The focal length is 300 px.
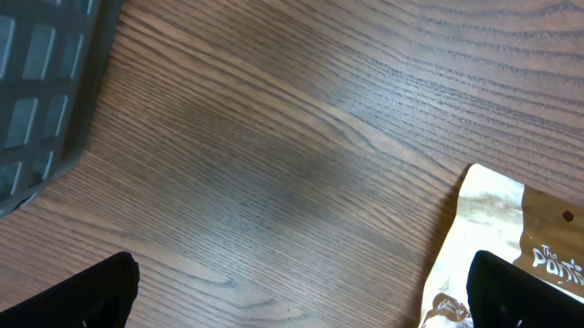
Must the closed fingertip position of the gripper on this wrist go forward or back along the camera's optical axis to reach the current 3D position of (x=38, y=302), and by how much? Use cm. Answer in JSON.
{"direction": "back", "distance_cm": 3.1}

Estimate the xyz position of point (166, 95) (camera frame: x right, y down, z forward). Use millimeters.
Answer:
(-92, -50, 213)

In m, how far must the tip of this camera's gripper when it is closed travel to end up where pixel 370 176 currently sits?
0.140

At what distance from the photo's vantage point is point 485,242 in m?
0.225

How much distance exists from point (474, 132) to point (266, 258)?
0.597ft

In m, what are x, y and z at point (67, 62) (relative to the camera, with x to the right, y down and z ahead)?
(-0.123, -0.056, 0.159)

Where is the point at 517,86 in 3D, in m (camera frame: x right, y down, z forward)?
(0.154, -0.054, 0.202)

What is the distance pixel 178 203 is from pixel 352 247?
0.141m

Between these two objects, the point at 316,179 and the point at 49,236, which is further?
the point at 49,236

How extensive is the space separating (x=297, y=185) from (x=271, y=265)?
71 mm

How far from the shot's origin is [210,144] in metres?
0.219

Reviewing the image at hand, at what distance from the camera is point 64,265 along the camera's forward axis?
24.9 cm

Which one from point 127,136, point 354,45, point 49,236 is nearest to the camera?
point 354,45

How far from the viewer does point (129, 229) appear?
23.8 cm

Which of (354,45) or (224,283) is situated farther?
(224,283)

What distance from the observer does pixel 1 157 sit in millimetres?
137

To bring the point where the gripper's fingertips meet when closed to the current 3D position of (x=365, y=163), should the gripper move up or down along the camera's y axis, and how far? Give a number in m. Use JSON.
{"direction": "up", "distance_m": 0.035}

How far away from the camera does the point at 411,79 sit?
0.204 meters

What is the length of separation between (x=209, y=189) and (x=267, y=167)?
0.160 feet

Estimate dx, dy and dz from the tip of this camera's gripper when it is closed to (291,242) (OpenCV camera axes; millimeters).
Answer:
(-1, 28, 139)

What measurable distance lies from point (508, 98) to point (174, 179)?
248 mm

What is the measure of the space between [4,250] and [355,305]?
29.9cm

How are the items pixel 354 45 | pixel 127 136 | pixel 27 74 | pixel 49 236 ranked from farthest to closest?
pixel 49 236 → pixel 127 136 → pixel 354 45 → pixel 27 74

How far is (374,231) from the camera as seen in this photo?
230 millimetres

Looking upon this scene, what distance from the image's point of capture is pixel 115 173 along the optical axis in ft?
0.747

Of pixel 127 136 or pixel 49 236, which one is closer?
pixel 127 136

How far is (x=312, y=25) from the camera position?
19.9 cm
